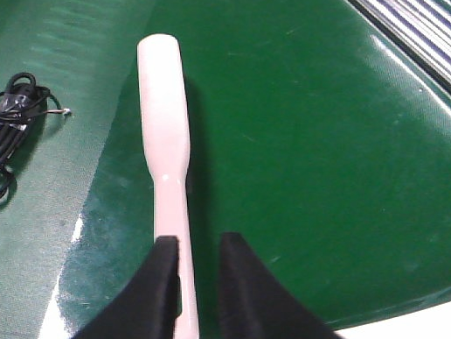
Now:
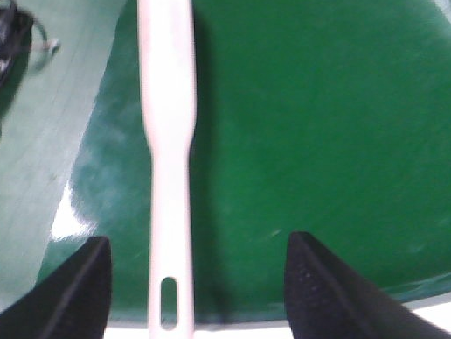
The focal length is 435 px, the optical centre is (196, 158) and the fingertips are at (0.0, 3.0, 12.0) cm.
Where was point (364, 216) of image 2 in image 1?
[357, 239]
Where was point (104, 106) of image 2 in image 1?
[109, 158]
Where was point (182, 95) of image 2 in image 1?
[177, 129]
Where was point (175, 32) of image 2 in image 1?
[169, 83]
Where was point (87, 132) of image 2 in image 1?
[94, 181]
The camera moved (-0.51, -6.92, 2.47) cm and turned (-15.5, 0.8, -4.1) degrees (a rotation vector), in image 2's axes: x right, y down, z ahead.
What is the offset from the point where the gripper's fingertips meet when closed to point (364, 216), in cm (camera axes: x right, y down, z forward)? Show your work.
Match in image 1: (357, 239)
Lens distortion: small
Without the rotation = (357, 239) rotated by (15.5, -0.8, 4.1) degrees = (346, 131)
Disparity in y = 131 - 216 = -85 px
Pixels from centre = 131 - 158 = -27 px
Depth = (focal length * move down - pixels from centre * move ahead) / disparity = (435 * (-6.92) - (-27) * 2.47) / (-85) = (-3010.2 - (-66.69)) / (-85) = -2943.51 / (-85) = 34.6 cm
Right of the camera = (x - centre x) * depth / focal length = (364 - 196) * 34.6 / 435 = 13.4 cm
Down from the camera = (y - centre y) * depth / focal length = (216 - 158) * 34.6 / 435 = 4.6 cm
Offset = (right, down, depth) - fingertips = (13.4, 4.6, 34.6) - (0.0, 3.0, 12.0) = (13.4, 1.6, 22.6) cm
Would closing now pinch that exact spot? no
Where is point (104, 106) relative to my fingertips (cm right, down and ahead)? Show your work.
Match in image 1: (109, 158)
Lens distortion: small
Without the rotation = (109, 158) rotated by (15.5, -0.8, 4.1) degrees = (104, 30)
Disparity in y = 30 - 106 = -76 px
Pixels from centre = 30 - 158 = -128 px
Depth = (focal length * move down - pixels from centre * move ahead) / disparity = (435 * (-6.92) - (-128) * 2.47) / (-76) = (-3010.2 - (-316.16)) / (-76) = -2694.04 / (-76) = 35.4 cm
Right of the camera = (x - centre x) * depth / focal length = (104 - 196) * 35.4 / 435 = -7.5 cm
Down from the camera = (y - centre y) * depth / focal length = (106 - 158) * 35.4 / 435 = -4.2 cm
Offset = (right, down, depth) - fingertips = (-7.5, -4.2, 35.4) - (0.0, 3.0, 12.0) = (-7.5, -7.2, 23.4) cm
Would closing now pinch that exact spot? no
